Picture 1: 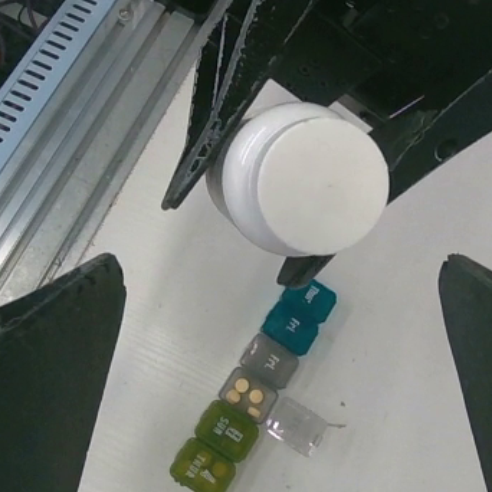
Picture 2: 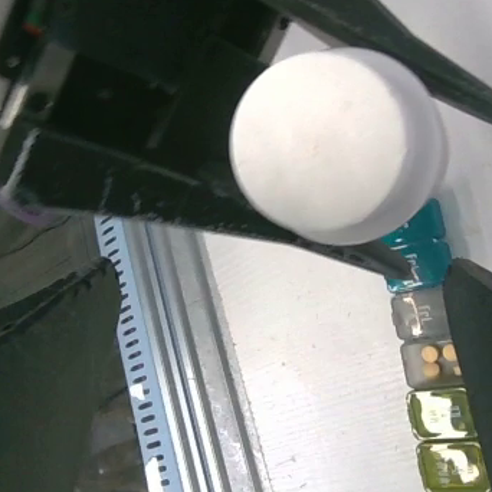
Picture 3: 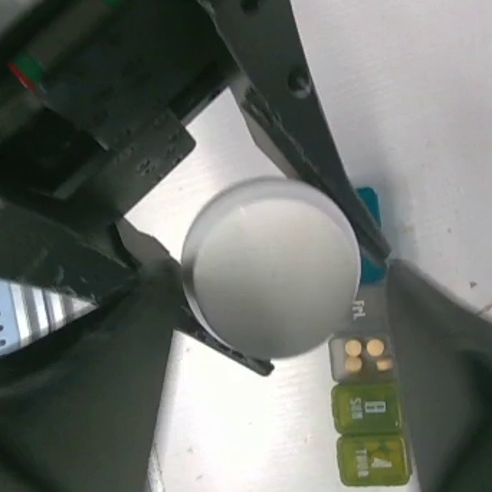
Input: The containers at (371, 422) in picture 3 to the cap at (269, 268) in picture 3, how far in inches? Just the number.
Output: 9.0
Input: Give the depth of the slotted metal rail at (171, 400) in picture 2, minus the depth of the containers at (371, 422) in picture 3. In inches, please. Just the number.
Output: 5.7
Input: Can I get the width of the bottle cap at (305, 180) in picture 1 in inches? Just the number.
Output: 2.0
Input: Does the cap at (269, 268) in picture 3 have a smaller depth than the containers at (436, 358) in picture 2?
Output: Yep.
